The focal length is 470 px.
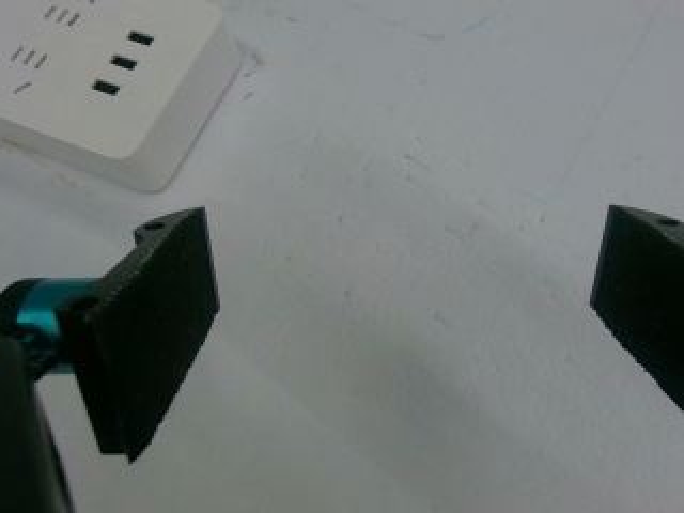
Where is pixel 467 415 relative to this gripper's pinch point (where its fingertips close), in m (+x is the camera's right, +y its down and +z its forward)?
(0.032, 0.053, 0.059)

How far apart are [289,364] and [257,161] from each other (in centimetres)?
9.4

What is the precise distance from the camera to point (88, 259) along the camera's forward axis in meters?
0.205

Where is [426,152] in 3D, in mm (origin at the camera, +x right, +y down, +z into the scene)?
(39, -47, 211)

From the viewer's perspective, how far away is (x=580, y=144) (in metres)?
0.206

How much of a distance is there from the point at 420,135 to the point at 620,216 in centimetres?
13.0

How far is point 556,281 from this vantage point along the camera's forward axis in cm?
18.6

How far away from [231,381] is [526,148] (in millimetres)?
162

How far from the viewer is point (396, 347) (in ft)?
0.597

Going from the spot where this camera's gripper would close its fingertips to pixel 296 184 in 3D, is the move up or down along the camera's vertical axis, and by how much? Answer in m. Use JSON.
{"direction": "up", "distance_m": 0.038}

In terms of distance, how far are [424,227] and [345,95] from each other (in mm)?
78

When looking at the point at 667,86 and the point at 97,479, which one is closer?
the point at 97,479

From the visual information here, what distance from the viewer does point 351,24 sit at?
24.0 cm

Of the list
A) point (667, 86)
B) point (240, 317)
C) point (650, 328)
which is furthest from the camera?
point (667, 86)

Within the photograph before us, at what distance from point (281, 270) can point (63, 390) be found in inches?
3.78

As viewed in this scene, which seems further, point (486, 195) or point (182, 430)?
point (486, 195)

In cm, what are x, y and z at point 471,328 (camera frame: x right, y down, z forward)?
(5.1, 2.8, 18.2)

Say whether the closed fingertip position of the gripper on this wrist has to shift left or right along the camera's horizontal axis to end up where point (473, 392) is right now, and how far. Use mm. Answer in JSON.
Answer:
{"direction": "right", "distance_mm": 35}

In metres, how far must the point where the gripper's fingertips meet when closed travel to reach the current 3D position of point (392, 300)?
0.078

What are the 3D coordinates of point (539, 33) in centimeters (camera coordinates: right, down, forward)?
(10.0, -11.3, 22.9)

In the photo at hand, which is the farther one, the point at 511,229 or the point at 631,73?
the point at 631,73

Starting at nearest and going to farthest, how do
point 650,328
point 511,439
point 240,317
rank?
point 650,328 < point 511,439 < point 240,317

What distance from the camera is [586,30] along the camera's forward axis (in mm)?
228

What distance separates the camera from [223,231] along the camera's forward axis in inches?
8.06

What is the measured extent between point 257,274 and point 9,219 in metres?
0.118

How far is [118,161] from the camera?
189mm

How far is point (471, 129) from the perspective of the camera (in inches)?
8.38
